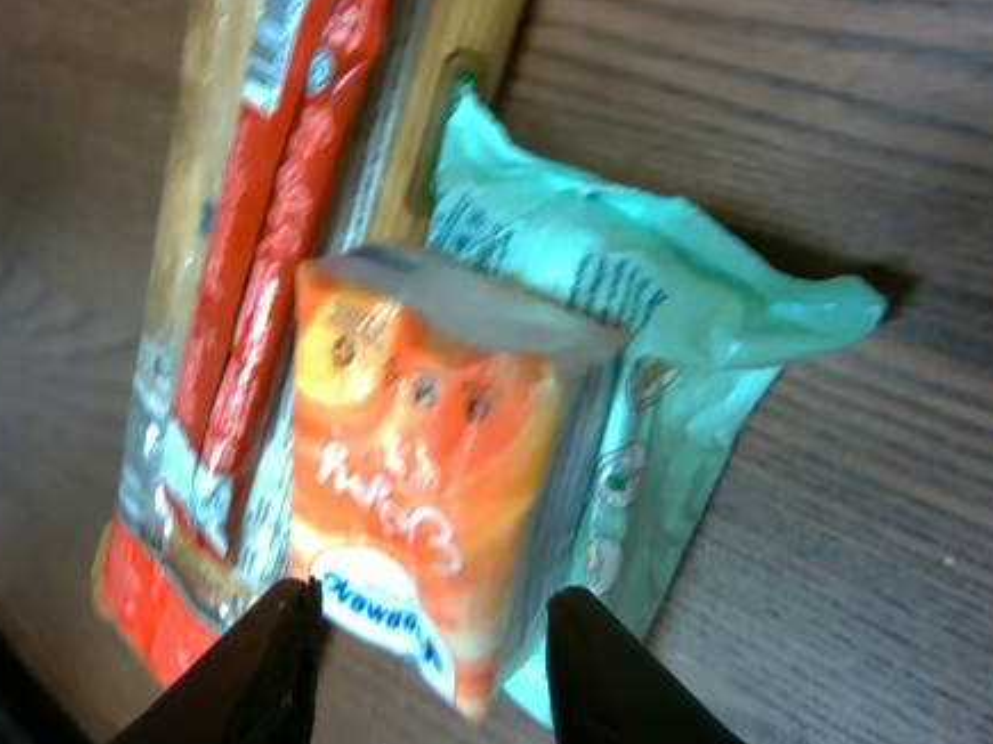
Jaw opening for the packet at (453, 373)? Give it in centimeters.
Answer:
5.0
Sanity check: how long is the packet at (453, 373) really? Give it in centimeters.
Answer:
7.2
distance the small barcode at (270, 39) and the packet at (453, 373)
Give it in centimeters.
Answer:
8.0
Say the depth of the packet at (453, 373). Give it in centimeters.
Answer:
10.7
